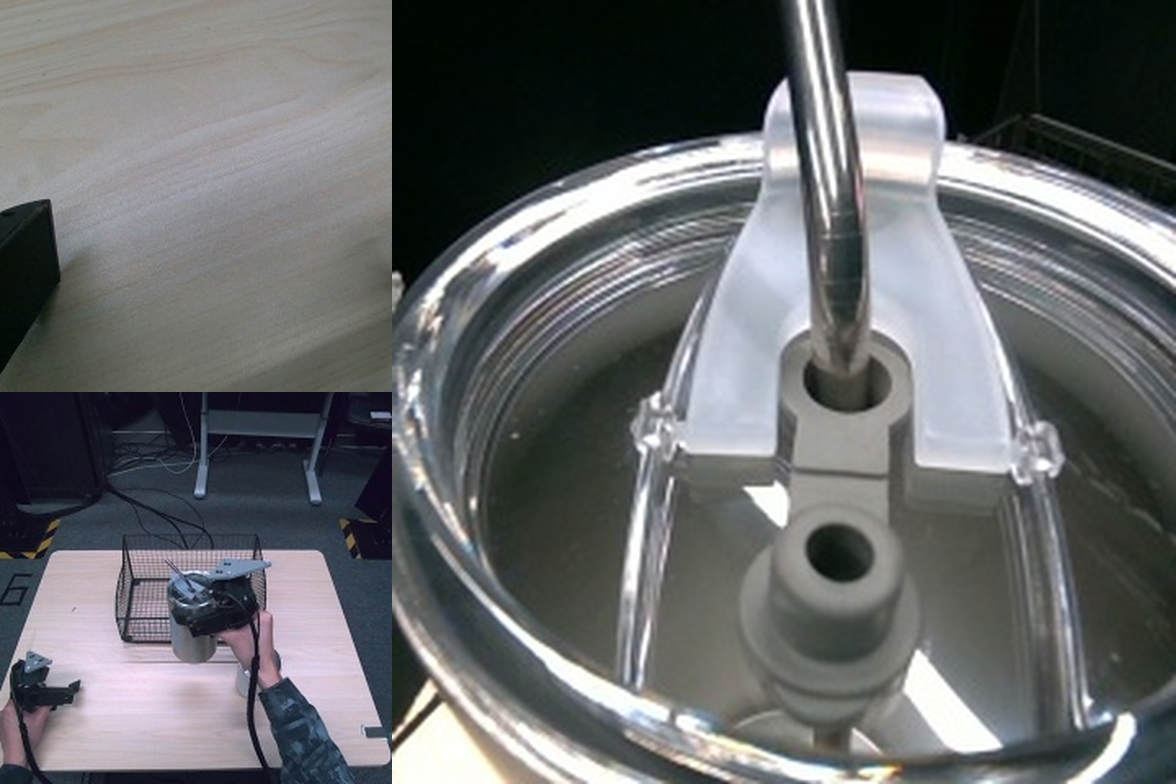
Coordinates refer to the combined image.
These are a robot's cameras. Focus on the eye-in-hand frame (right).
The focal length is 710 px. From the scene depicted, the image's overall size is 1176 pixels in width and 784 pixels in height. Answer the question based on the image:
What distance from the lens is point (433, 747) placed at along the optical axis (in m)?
0.310

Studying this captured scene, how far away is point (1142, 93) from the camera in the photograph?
1388mm

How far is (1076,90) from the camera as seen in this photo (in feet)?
4.544

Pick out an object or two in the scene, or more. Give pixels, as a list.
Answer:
- clear lid [560, 295]
- metal straw [820, 181]

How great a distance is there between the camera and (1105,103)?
1.403 m
